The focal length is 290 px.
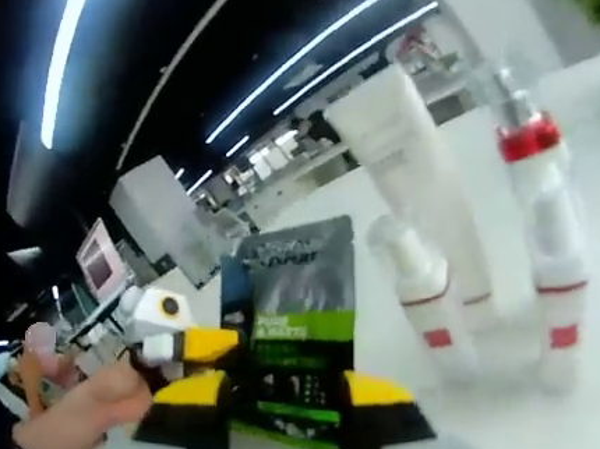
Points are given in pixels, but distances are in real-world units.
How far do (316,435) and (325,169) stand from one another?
3281mm

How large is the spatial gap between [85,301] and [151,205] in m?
3.593

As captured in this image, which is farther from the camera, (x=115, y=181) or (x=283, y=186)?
(x=115, y=181)

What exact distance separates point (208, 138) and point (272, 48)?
2238 millimetres

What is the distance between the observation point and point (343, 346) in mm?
162

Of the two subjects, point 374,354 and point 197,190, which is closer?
point 374,354

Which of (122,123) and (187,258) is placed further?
(187,258)

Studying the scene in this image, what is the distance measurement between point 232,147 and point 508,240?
5.503 meters

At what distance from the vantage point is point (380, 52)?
175.13 inches

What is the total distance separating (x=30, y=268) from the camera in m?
1.140

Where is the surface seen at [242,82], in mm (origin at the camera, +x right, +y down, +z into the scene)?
(-910, -2351, 4368)

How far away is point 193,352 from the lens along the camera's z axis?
7.90 inches

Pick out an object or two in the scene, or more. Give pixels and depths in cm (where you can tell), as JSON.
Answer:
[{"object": "tall white tube", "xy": [416, 170], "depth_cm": 15.3}, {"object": "short white pump bottle", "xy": [422, 289], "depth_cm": 13.1}, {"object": "flat dark sachet", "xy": [293, 324], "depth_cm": 18.3}, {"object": "slim bottle", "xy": [540, 219]}]

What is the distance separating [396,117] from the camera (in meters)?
0.146

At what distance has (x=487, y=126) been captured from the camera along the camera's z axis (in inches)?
23.10

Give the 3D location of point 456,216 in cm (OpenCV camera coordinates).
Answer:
(9.1, -0.6, 15.3)

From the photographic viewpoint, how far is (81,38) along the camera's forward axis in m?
1.576

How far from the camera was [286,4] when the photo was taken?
9.466 ft
